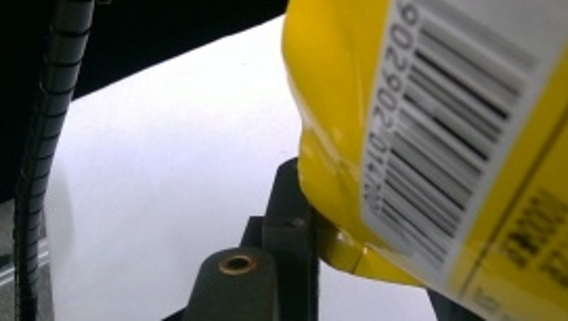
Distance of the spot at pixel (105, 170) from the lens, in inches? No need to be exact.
14 inches
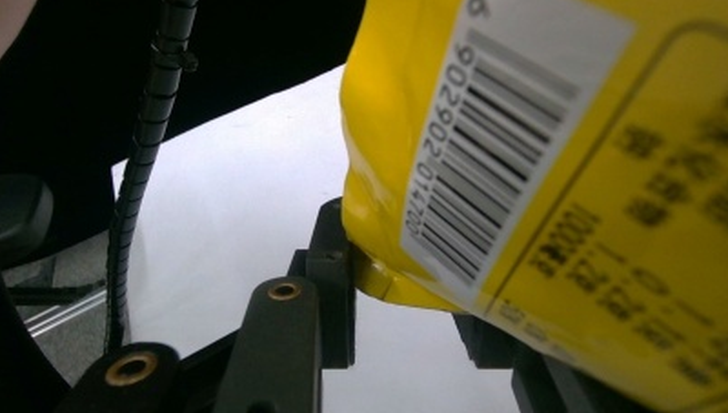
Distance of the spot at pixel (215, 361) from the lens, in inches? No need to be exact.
3 inches
